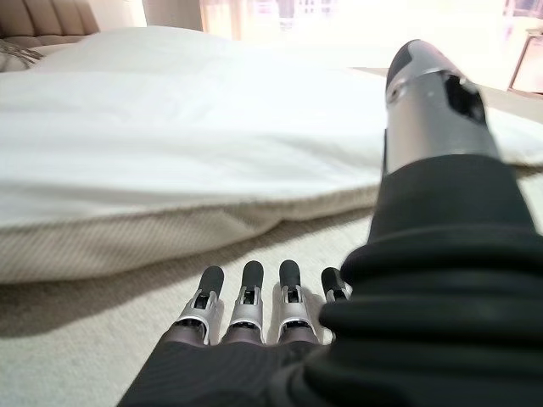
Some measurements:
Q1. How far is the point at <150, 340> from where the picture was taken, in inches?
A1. 4.9 in.

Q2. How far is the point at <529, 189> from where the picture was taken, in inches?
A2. 8.5 in.

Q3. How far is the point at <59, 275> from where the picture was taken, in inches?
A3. 5.5 in.

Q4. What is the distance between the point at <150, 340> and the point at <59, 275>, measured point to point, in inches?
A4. 2.5 in.

